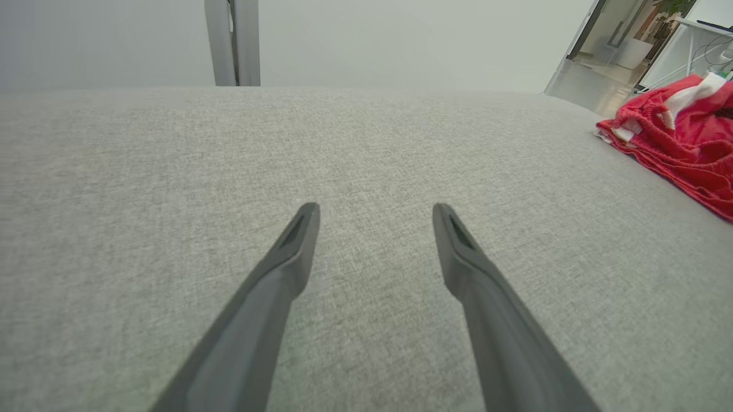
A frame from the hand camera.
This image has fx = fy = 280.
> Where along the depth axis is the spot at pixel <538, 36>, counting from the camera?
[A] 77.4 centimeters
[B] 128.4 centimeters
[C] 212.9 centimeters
A
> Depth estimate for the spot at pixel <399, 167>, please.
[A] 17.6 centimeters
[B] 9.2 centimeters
A
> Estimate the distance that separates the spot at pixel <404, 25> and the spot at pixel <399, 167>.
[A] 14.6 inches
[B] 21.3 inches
B
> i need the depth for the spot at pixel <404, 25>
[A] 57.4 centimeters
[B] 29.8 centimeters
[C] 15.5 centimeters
A
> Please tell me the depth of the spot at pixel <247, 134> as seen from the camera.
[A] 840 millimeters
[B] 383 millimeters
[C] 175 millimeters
C
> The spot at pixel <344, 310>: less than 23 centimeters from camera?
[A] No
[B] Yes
B
